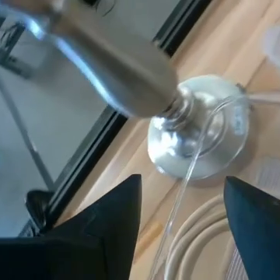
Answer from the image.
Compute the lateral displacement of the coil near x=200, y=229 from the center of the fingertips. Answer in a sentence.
Measured sideways from the fingers, the position of the coil near x=200, y=229 is 0.034m to the right.
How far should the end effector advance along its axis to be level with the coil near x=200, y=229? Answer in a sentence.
Looking down the gripper's axis, the fingertips are behind the coil near x=200, y=229 by 0.137m.
